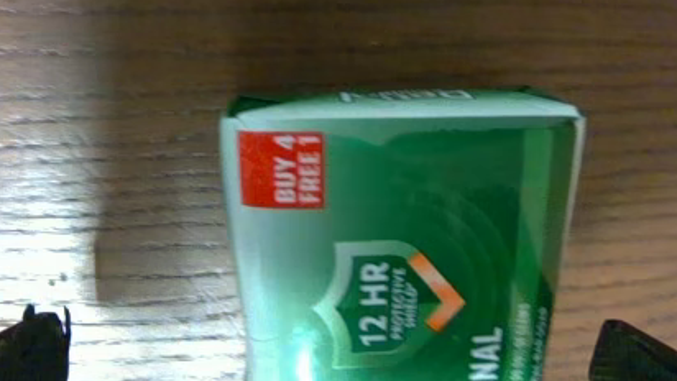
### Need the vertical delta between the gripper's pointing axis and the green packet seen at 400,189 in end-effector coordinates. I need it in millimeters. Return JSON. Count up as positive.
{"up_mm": 35}

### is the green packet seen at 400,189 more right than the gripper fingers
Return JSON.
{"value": true}

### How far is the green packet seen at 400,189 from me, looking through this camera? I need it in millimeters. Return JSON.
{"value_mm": 78}

